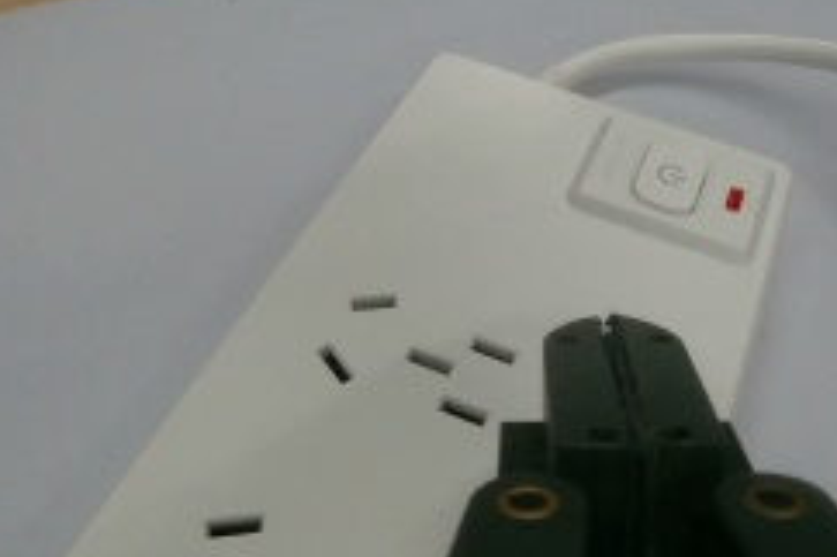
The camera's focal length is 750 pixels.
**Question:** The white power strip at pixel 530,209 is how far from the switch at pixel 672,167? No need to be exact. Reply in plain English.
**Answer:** Looks like 31 mm.

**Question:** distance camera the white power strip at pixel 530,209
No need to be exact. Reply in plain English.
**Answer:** Roughly 148 mm.

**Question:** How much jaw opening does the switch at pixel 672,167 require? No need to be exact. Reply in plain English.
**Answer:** It's about 13 mm across.

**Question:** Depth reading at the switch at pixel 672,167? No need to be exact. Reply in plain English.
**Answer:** It's 153 mm away.

